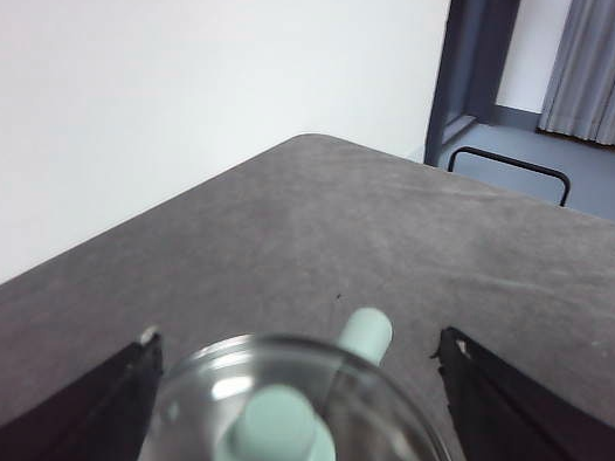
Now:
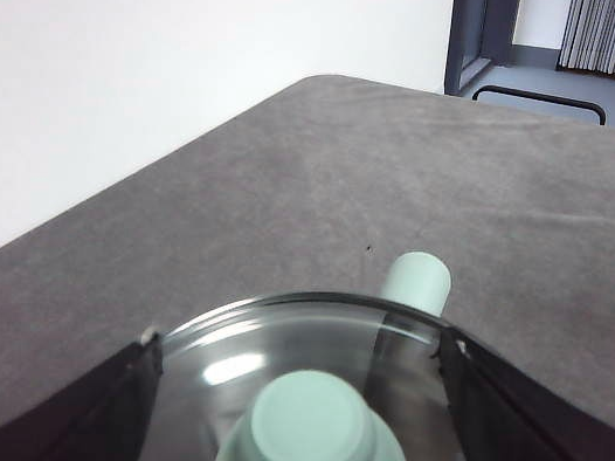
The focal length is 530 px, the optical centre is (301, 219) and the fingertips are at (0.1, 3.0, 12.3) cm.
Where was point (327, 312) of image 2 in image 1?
[298, 354]
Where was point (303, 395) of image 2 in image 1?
[279, 402]
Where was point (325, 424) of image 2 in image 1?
[290, 421]
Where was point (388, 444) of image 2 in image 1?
[324, 440]
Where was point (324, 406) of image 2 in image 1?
[290, 412]
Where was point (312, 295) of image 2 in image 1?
[288, 337]
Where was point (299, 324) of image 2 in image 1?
[278, 361]
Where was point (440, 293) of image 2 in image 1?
[382, 345]
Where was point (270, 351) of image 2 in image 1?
[256, 379]
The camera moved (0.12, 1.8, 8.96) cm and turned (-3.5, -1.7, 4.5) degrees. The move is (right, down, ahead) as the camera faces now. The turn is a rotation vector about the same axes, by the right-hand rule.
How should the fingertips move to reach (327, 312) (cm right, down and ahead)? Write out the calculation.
In image 1: (298, 354)
Lens distortion: small
Without the rotation = (298, 354) rotated by (3.5, 1.7, -4.5) degrees = (323, 319)
Disparity in y = 319 - 312 = 7 px, too small to triangulate
Estimated depth ≈ 20.3 cm
Right of the camera = (x - centre x) * depth / focal length = (327 - 301) * 20.3 / 530 = 1.0 cm
Down from the camera = (y - centre y) * depth / focal length = (312 - 219) * 20.3 / 530 = 3.6 cm
From the fingertips = (right, down, depth) - fingertips = (1.0, 3.6, 20.3) - (0.1, 3.0, 12.3) = (0.9, 0.6, 8.0) cm
Between the fingers? no
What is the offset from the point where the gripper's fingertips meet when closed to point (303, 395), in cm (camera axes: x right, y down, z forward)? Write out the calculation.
In image 1: (279, 402)
Lens distortion: small
Without the rotation = (279, 402) rotated by (3.5, 1.7, -4.5) degrees = (308, 367)
Disparity in y = 367 - 395 = -28 px
Pixels from centre = 367 - 219 = 148 px
Depth = (focal length * move down - pixels from centre * move ahead) / disparity = (530 * 1.8 - 148 * 8.96) / (-28) = (954 - 1326.08) / (-28) = -372.08 / (-28) = 13.3 cm
Right of the camera = (x - centre x) * depth / focal length = (303 - 301) * 13.3 / 530 = 0.1 cm
Down from the camera = (y - centre y) * depth / focal length = (395 - 219) * 13.3 / 530 = 4.4 cm
From the fingertips = (right, down, depth) - fingertips = (0.1, 4.4, 13.3) - (0.1, 3.0, 12.3) = (0.0, 1.4, 1.0) cm
Between the fingers? maybe
